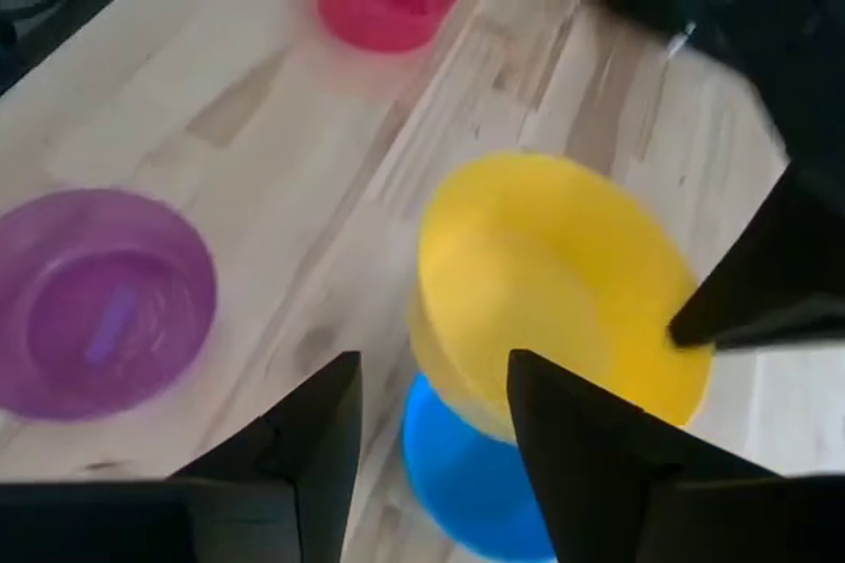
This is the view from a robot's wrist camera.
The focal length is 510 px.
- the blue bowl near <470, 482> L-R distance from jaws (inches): right 1.3
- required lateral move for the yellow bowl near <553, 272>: right
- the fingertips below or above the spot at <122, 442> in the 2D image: above
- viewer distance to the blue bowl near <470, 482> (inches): 11.4
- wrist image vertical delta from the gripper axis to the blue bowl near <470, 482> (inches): down 6.0
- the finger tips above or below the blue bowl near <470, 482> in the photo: above
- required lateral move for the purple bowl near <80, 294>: left
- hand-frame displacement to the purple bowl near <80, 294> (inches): left 7.3 / down 1.9 / forward 6.5
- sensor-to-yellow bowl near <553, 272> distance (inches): 8.7
